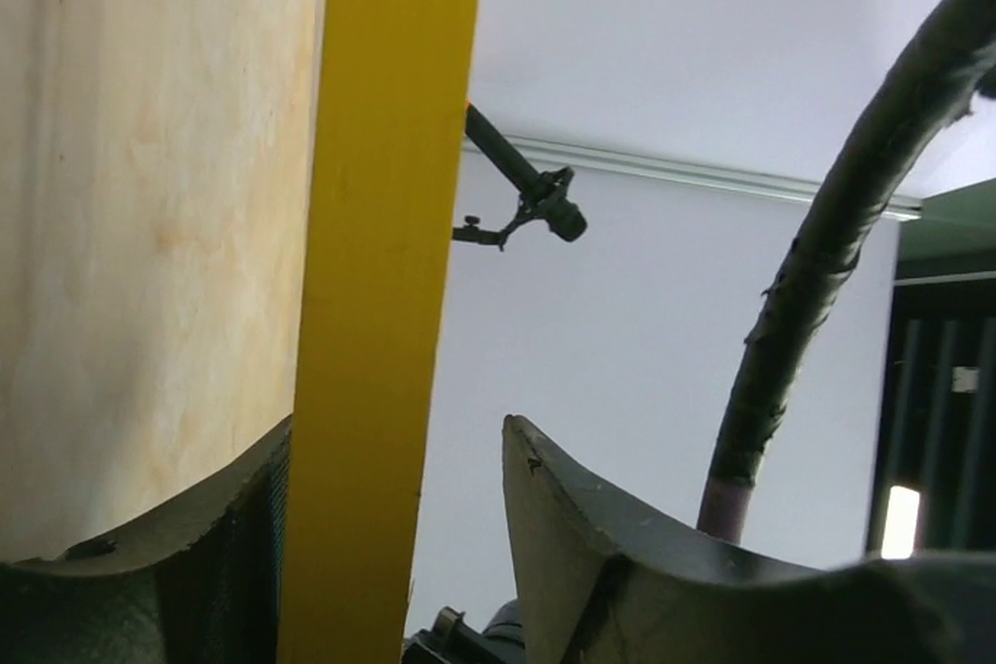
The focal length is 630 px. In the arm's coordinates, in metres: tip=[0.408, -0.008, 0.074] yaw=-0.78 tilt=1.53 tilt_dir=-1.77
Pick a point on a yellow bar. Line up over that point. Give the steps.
Yellow bar: at (397, 42)
Where the gripper would land: (158, 410)
Error right in the picture ≈ 0.071 m
Error up in the picture ≈ 0.073 m
Picture right, in the arm's axes = (cos(yaw), sin(yaw)) = (cos(-0.78), sin(-0.78)) = (0.711, -0.703)
Picture up, in the arm's axes = (-sin(yaw), cos(yaw)) = (0.703, 0.711)
Move = error right · picture right + error up · picture up = 0.071 · (0.711, -0.703) + 0.073 · (0.703, 0.711) = (0.102, 0.002) m
Target = tip + move = (0.408, -0.008) + (0.102, 0.002) = (0.510, -0.006) m
Length of the move = √(0.102² + 0.002²) = 0.102 m
Lined up before moving (within 0.02 m)? 0.102 ≥ 0.02, so no
